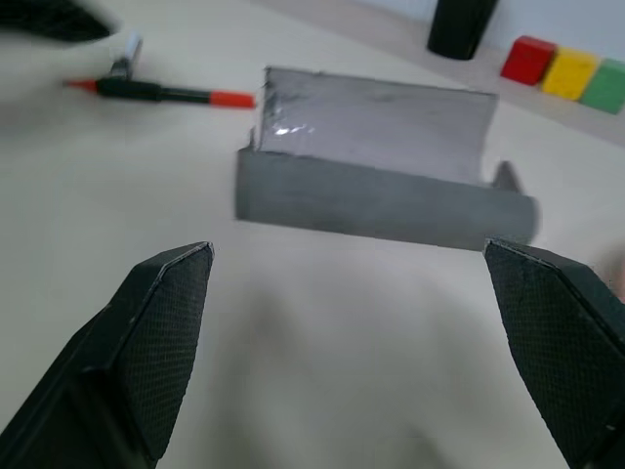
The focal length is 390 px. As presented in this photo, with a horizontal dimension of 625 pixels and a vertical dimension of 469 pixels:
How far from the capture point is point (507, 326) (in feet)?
0.291

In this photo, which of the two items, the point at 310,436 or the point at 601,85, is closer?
the point at 310,436

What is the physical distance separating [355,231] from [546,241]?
4.27 inches

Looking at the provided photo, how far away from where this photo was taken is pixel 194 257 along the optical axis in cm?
8.9

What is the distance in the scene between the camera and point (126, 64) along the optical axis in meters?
0.299

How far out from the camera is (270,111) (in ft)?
0.822

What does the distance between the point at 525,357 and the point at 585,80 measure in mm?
438

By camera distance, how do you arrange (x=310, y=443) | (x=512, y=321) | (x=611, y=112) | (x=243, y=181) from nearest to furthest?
(x=512, y=321) → (x=310, y=443) → (x=243, y=181) → (x=611, y=112)

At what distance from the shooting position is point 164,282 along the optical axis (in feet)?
0.232

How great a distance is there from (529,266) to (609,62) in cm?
44.6

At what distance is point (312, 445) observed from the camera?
12.0cm

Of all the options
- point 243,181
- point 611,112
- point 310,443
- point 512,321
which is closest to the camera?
point 512,321

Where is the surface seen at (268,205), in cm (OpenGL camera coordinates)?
(-2.0, 1.4, -19.7)

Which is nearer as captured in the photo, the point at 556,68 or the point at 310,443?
the point at 310,443

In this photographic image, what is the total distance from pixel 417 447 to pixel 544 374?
6.0 cm

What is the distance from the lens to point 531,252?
3.23 inches

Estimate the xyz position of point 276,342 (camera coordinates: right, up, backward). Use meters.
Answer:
(-0.011, -0.040, -0.143)

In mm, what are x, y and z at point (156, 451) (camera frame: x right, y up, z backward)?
(-26, -38, -67)

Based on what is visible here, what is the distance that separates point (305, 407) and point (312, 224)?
9.7 cm

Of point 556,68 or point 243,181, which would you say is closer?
point 243,181

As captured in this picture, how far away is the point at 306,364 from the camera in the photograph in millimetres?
140

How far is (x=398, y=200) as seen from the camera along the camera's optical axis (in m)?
0.199

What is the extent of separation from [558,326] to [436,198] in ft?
0.443
